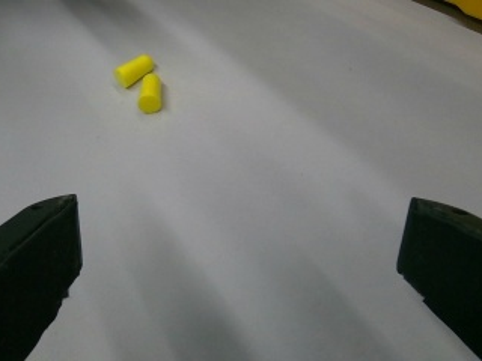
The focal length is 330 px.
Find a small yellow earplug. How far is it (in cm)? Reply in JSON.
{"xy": [136, 68], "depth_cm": 19.6}
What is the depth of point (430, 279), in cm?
7.3
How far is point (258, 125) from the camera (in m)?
0.169
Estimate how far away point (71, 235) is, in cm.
8.2
